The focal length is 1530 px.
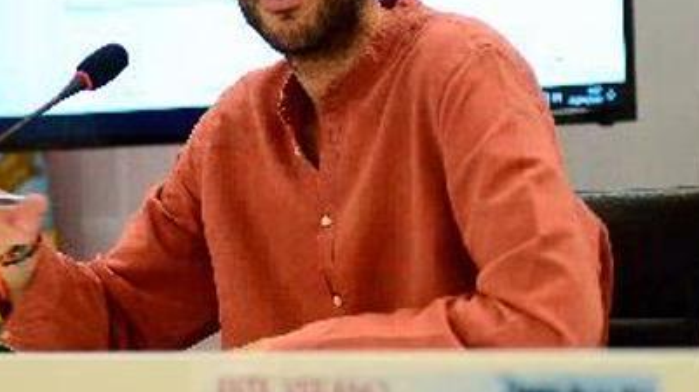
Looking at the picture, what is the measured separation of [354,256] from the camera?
156cm

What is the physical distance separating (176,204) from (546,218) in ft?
1.84

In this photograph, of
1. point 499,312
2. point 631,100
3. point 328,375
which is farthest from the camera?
point 631,100

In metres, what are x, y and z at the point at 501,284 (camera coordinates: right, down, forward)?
(0.13, 0.08, 1.31)

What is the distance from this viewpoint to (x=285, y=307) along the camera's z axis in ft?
5.33

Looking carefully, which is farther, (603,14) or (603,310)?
(603,14)

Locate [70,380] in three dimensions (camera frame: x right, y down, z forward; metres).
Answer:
(-0.10, 0.07, 0.56)

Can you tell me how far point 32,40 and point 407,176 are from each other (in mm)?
1279

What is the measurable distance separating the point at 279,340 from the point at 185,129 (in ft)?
5.32

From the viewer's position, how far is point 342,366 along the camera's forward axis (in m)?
0.51

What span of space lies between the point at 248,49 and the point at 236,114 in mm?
797

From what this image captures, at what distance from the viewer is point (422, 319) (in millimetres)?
1168

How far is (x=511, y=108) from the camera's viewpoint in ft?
4.79

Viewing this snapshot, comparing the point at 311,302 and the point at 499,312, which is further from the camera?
the point at 311,302

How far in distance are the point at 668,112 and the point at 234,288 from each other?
1.00 metres

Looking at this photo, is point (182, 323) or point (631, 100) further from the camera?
point (631, 100)

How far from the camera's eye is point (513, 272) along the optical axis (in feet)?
4.30

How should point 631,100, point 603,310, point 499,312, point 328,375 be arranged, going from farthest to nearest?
point 631,100 > point 603,310 > point 499,312 > point 328,375

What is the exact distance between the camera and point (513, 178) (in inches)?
54.6

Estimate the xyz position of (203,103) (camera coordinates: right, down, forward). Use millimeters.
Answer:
(-240, -151, 2509)

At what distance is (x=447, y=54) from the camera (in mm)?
1555

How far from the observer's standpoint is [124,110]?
101 inches

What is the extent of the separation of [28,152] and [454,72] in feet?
4.71
